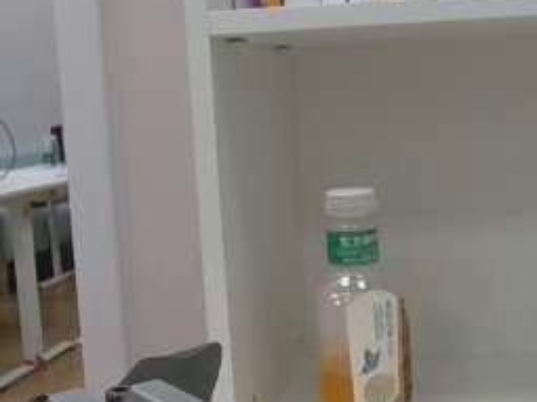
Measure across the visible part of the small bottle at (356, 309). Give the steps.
Physical span ≈ 6.4 cm
Opposite edges: (318, 310), (400, 308)
Span in the image = √((400 − 318)² + (310 − 308)²) = 82 px
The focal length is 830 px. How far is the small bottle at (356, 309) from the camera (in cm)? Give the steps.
Distance = focal length × physical span / span in the image = 830 × 6.4 / 82 = 64.8 cm
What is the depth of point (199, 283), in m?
0.907
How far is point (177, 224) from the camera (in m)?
0.906
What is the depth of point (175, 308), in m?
0.915
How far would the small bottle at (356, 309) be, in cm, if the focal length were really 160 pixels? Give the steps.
Distance = focal length × physical span / span in the image = 160 × 6.4 / 82 = 12.5 cm
